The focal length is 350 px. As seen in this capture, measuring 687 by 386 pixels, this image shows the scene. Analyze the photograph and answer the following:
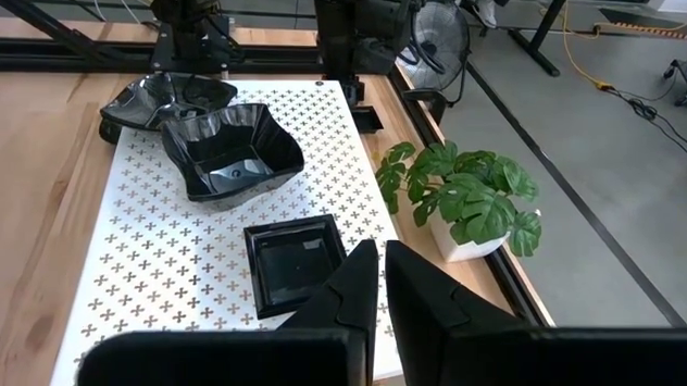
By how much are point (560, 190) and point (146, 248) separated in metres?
2.055

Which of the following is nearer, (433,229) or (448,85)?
(433,229)

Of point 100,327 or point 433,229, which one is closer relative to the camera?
point 100,327

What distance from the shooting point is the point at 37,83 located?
554 millimetres

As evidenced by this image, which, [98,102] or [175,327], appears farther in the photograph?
[98,102]

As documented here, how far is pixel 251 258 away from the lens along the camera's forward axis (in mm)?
225

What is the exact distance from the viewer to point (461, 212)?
33.6 cm

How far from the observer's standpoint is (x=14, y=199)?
41.1cm

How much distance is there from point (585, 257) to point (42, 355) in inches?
72.75

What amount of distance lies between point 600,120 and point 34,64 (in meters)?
2.935

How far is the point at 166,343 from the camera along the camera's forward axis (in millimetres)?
35

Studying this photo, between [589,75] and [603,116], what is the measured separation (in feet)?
1.971

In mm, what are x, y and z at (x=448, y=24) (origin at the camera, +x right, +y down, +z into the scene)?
(583, -935, 1933)

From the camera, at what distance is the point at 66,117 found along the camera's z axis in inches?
20.14

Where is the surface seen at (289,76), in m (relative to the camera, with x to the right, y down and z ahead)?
(-0.100, -0.218, 0.663)

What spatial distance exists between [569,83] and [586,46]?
0.894 meters

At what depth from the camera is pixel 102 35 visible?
65.9 cm

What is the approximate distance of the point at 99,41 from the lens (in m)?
0.607

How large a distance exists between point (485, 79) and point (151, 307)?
9.074 ft

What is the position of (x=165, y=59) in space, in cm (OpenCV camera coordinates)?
(-30.1, -22.6, 59.9)

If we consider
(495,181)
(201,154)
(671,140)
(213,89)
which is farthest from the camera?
(671,140)

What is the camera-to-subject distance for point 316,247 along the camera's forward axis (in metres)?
0.242

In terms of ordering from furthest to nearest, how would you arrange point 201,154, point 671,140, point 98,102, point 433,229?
point 671,140 → point 98,102 → point 433,229 → point 201,154
